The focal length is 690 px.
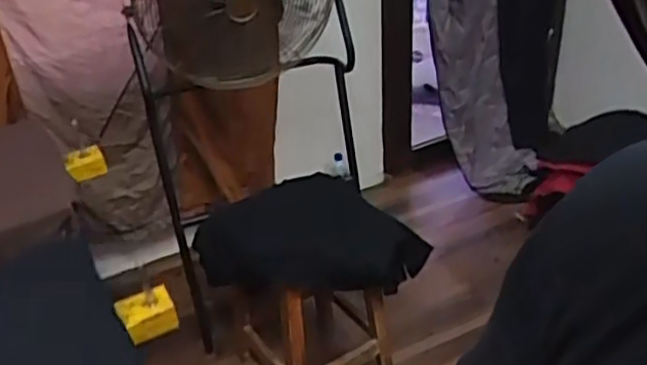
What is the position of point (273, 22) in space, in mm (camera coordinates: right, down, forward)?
(-157, -507, 2182)

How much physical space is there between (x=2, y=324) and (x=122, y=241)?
888mm

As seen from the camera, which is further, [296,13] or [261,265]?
[296,13]

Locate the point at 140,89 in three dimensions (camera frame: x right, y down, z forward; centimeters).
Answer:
(-48.6, -24.6, 183.1)

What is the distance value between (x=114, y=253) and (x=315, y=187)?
87.2 centimetres

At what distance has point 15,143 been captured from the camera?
1316 mm

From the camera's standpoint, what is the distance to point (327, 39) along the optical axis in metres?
1.966

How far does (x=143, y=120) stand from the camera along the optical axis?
194.1cm

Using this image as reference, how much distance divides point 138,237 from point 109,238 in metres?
0.105

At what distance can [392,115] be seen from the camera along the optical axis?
2824 mm

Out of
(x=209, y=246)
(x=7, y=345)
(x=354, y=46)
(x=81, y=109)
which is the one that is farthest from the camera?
(x=354, y=46)

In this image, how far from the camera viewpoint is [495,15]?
275.7 centimetres

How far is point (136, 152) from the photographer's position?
79.44 inches

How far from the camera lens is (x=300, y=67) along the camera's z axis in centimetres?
197.1

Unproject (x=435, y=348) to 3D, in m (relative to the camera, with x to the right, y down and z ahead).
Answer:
(0.330, 0.487, 2.033)

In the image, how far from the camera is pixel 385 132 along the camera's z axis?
2783 mm

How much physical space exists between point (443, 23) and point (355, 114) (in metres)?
0.575

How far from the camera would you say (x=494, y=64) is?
2864mm

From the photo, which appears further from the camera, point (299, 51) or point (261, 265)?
point (299, 51)

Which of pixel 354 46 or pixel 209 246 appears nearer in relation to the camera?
pixel 209 246

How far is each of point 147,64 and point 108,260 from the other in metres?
0.787

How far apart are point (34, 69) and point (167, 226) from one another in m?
0.718

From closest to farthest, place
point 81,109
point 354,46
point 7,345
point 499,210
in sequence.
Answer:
point 7,345 → point 81,109 → point 354,46 → point 499,210
